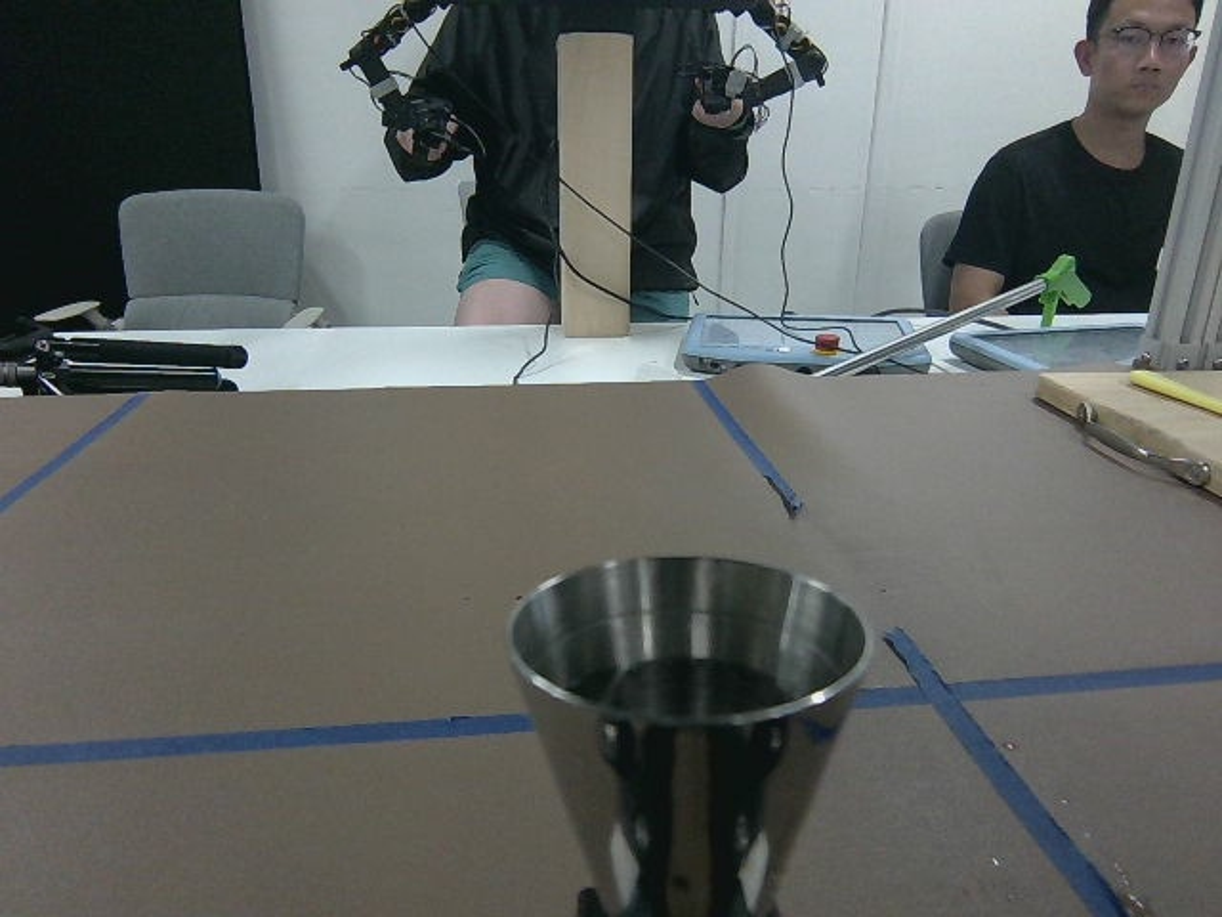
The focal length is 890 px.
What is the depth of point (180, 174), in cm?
215.9
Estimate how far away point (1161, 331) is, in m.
0.689
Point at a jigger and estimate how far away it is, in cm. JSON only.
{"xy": [690, 682], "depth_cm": 18.9}
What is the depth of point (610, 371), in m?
1.099
